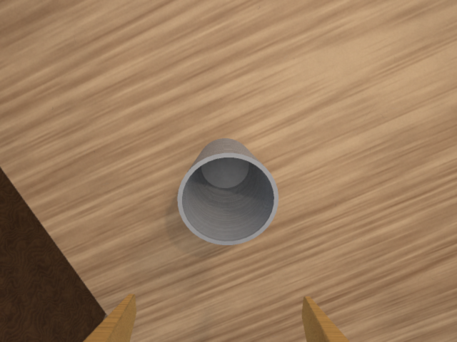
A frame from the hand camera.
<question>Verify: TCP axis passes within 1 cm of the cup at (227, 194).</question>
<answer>No</answer>
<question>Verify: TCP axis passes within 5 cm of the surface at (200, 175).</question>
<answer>Yes</answer>
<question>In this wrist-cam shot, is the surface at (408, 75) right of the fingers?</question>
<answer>Yes</answer>
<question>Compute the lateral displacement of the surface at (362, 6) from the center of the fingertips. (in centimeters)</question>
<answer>Right by 10.7 cm</answer>
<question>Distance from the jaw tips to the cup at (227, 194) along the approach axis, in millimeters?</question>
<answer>About 166 mm</answer>
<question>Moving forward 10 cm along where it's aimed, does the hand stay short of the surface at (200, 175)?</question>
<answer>Yes</answer>
